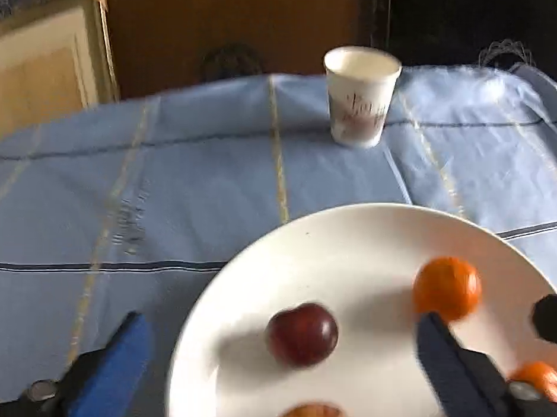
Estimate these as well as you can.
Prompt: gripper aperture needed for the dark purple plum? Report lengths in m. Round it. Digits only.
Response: 0.04

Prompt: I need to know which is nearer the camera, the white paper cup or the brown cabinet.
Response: white paper cup

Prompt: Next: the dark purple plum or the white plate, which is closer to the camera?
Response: dark purple plum

